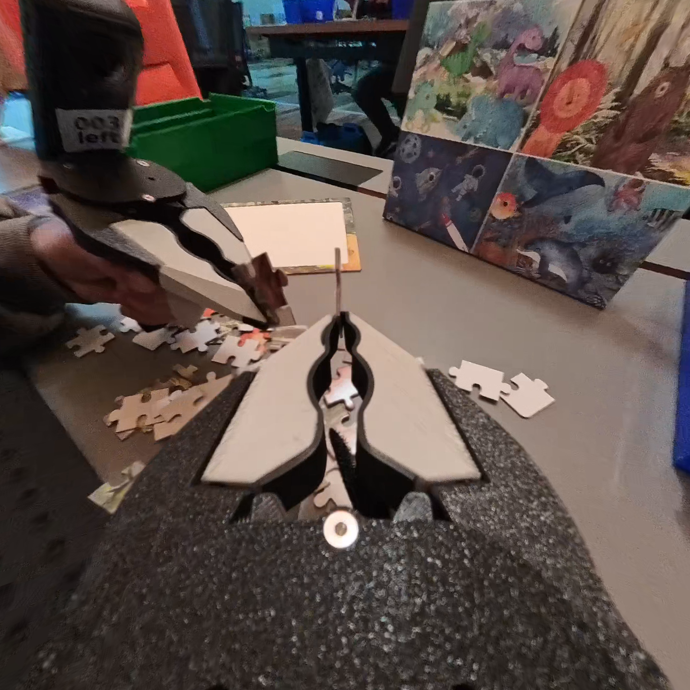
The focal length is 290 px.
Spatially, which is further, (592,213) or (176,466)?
(592,213)

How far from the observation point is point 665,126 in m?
0.227

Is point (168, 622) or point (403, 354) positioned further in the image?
point (403, 354)

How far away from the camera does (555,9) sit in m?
0.246

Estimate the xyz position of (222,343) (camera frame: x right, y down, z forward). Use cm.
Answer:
(-11.8, -0.2, 27.9)

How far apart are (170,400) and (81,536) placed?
0.098 metres

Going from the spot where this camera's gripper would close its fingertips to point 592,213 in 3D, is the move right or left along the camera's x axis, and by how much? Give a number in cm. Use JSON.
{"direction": "right", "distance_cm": 23.6}

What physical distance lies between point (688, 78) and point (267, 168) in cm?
60.1

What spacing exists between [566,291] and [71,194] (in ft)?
1.375

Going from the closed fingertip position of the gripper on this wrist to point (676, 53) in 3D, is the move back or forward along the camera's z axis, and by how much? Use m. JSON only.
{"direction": "forward", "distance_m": 0.060}

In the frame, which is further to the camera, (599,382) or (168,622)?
(599,382)

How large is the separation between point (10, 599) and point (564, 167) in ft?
1.621

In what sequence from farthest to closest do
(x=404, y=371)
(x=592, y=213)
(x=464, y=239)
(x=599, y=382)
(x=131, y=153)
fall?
1. (x=131, y=153)
2. (x=464, y=239)
3. (x=592, y=213)
4. (x=599, y=382)
5. (x=404, y=371)

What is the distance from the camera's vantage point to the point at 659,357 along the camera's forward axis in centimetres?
25.5

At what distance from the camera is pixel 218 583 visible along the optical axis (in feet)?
0.148

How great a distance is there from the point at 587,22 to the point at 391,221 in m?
0.250

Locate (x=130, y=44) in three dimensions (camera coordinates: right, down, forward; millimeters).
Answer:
(-111, -156, 150)

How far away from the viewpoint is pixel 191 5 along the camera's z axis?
103.8 cm

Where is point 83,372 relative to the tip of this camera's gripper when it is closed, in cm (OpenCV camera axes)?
(-23.3, 3.9, 10.7)

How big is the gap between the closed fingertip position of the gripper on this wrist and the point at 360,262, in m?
0.234

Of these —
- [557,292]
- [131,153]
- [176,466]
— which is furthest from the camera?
[131,153]

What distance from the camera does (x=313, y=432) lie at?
74 mm

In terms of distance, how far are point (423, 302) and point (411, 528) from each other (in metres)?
0.282

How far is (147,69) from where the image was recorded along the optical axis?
1.974 ft

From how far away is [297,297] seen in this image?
1.059 ft

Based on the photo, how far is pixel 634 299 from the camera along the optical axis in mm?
306

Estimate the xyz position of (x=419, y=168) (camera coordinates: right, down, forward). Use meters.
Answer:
(0.096, -0.229, 0.375)
